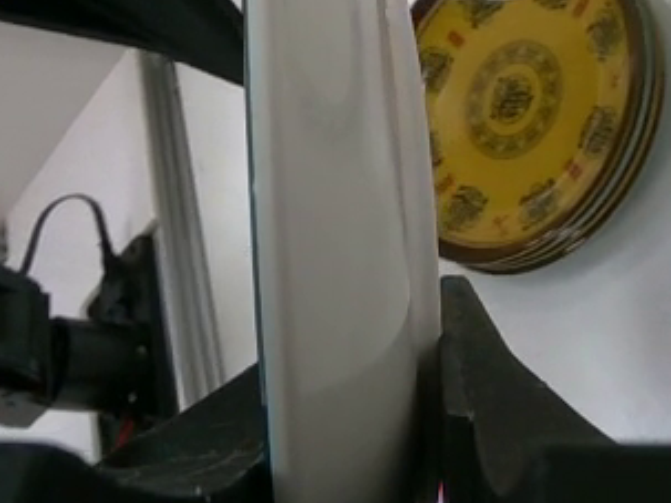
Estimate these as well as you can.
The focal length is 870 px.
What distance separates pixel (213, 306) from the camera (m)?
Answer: Roughly 0.592 meters.
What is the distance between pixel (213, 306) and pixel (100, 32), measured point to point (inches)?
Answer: Roughly 15.7 inches.
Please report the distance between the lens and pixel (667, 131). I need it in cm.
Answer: Roughly 33.7 centimeters.
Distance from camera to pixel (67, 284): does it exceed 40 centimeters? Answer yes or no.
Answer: Yes.
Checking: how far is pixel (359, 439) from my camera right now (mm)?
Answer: Roughly 88 millimeters.
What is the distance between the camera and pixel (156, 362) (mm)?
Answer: Roughly 618 millimeters.
